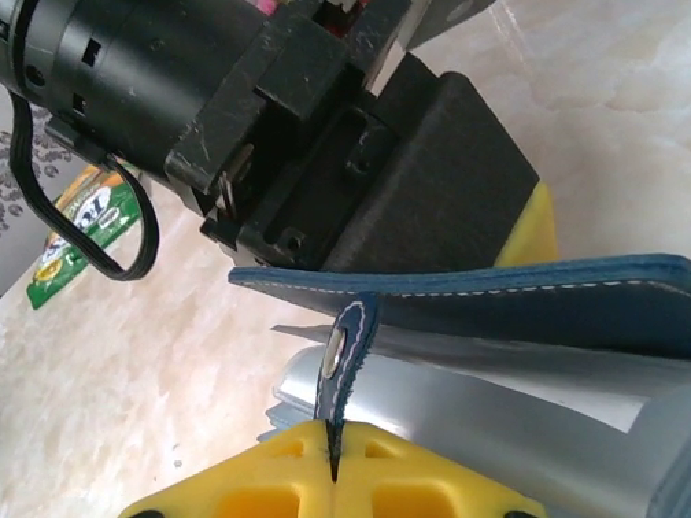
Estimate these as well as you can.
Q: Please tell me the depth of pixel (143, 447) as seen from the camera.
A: 9.8 inches
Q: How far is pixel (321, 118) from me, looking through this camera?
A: 4.7 inches
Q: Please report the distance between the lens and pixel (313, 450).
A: 3.1 inches
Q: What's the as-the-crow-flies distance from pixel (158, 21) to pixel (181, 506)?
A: 4.2 inches
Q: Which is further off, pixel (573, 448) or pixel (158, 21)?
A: pixel (158, 21)
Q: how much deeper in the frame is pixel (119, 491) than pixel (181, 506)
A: 7.0 inches
